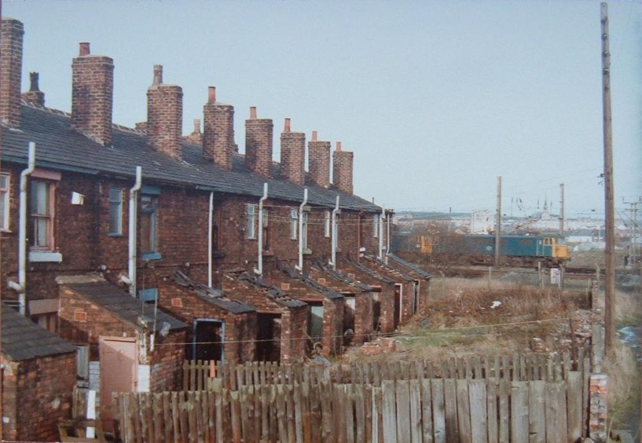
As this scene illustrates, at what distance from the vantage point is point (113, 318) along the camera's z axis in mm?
12305

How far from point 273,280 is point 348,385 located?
12656mm

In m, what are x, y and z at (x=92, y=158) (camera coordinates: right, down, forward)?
(-4.69, -1.30, 14.13)

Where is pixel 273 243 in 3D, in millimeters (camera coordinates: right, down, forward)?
(-1509, 699, 21750)

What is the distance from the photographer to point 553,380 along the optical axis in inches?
395

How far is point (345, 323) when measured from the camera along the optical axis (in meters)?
23.5

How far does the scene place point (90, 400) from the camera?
403 inches

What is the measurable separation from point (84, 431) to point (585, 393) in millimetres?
7128

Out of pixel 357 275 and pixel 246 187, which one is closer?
pixel 246 187

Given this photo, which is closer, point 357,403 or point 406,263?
point 357,403

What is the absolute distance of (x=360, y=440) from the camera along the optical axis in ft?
28.7

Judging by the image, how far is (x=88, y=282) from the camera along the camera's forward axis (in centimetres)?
1324

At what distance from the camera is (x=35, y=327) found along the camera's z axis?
10547 mm

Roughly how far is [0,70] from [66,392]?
624 cm

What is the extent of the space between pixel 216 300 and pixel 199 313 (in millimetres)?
457

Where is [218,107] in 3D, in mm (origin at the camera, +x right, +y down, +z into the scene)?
(-3276, -3645, 22047)

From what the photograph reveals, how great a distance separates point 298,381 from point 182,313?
5.40 meters

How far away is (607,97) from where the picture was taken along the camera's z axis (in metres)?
17.1

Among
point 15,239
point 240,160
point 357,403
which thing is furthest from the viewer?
point 240,160

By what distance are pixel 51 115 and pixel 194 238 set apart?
4451 millimetres

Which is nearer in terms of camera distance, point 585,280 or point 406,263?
point 406,263

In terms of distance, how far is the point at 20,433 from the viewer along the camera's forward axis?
366 inches

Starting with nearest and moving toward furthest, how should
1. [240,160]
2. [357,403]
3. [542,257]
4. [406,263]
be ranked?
1. [357,403]
2. [240,160]
3. [406,263]
4. [542,257]
